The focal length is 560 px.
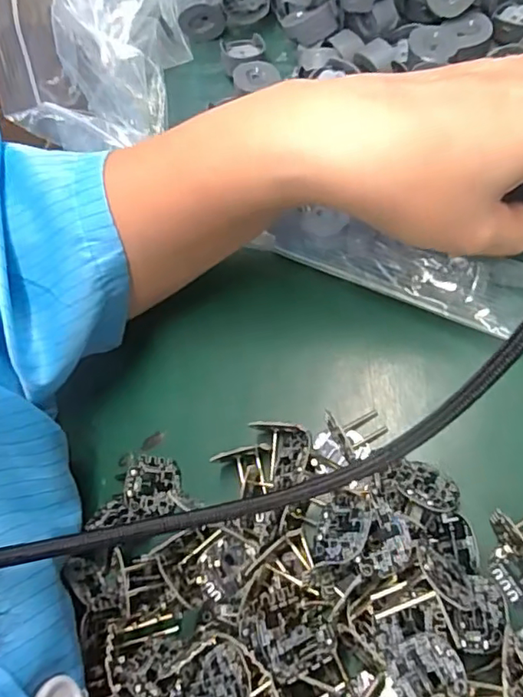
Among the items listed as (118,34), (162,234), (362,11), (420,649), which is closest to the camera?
(420,649)

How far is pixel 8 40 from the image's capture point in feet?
0.883

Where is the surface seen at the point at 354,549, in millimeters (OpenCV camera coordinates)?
(32, 65, 187)

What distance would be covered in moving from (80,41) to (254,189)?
13.8cm

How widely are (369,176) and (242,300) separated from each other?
4.74 inches

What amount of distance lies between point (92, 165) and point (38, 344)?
74mm

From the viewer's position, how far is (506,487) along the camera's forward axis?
21.9 cm

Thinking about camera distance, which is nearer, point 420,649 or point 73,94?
point 420,649

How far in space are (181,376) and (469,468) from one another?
0.137 metres

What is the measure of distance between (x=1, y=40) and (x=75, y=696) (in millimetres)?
277

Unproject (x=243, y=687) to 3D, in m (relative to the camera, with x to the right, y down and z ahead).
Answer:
(-0.005, 0.107, 0.189)

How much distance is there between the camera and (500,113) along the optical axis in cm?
16.4

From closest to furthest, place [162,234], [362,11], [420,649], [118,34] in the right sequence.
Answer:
[420,649] → [162,234] → [118,34] → [362,11]

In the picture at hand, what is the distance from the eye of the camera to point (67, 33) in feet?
0.823

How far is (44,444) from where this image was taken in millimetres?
215

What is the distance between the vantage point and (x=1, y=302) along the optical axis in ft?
0.715

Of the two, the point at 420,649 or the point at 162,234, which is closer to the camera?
the point at 420,649

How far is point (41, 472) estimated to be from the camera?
0.217 meters

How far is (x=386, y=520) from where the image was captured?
19.2cm

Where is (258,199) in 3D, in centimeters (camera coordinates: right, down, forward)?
(0.0, -5.1, 18.7)

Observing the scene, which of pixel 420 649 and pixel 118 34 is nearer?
pixel 420 649

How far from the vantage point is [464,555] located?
0.643 ft

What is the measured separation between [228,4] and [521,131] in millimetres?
230
